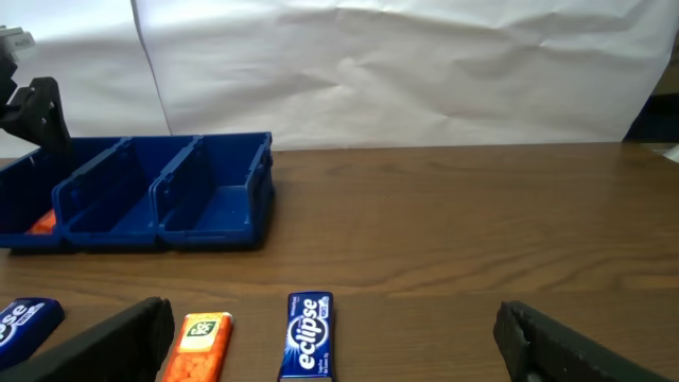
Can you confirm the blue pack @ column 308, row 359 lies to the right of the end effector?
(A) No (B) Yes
(A) No

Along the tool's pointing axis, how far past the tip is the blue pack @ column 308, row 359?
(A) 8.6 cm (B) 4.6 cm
(A) 8.6 cm

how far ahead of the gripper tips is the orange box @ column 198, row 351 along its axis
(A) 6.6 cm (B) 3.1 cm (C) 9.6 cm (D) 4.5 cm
(C) 9.6 cm

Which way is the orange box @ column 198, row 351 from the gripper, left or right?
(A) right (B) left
(B) left

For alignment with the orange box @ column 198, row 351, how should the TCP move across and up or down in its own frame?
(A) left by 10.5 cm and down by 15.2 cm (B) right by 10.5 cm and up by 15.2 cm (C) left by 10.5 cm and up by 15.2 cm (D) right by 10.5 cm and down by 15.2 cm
(A) left by 10.5 cm and down by 15.2 cm

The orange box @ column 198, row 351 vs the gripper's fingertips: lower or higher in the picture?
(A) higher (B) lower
(B) lower

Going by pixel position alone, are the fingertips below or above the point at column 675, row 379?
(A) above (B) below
(A) above

